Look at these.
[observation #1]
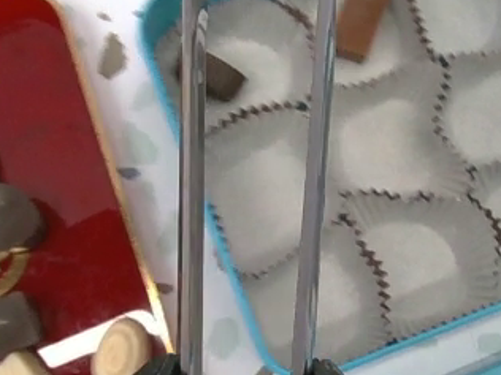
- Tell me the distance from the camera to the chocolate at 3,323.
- It's 29.2 centimeters away.
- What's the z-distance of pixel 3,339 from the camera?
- 29.1 centimeters from the camera.
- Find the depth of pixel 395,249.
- Roughly 29.9 centimeters from the viewpoint.
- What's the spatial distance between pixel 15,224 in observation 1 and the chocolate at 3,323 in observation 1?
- About 4.8 centimeters apart.
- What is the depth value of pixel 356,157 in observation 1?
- About 30.9 centimeters.
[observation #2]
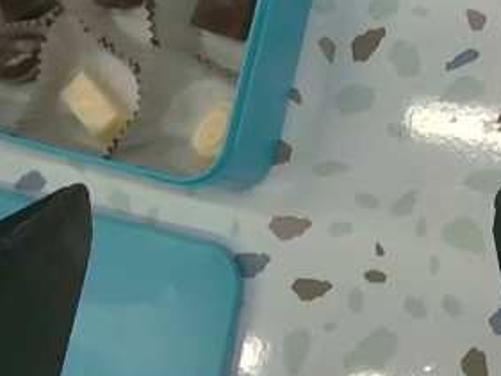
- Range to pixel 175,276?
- 36.0 centimeters.
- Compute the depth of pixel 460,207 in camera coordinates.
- About 31.4 centimeters from the camera.
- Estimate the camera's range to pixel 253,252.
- Approximately 34.8 centimeters.
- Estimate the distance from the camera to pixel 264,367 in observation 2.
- The depth is 34.3 centimeters.
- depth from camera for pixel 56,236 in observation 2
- The camera is 13.2 centimeters from pixel 56,236 in observation 2.
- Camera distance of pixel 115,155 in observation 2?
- I'd say 34.7 centimeters.
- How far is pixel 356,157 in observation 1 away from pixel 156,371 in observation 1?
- My estimate is 20.3 centimeters.
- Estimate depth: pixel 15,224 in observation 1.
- Estimated at 30.2 centimeters.
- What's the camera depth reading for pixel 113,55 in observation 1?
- Approximately 34.1 centimeters.
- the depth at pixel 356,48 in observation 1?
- About 31.2 centimeters from the camera.
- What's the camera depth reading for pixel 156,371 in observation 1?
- The camera is 12.6 centimeters from pixel 156,371 in observation 1.
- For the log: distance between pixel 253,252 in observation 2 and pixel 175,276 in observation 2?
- ~4.3 centimeters
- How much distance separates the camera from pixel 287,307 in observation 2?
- Maybe 34.0 centimeters.
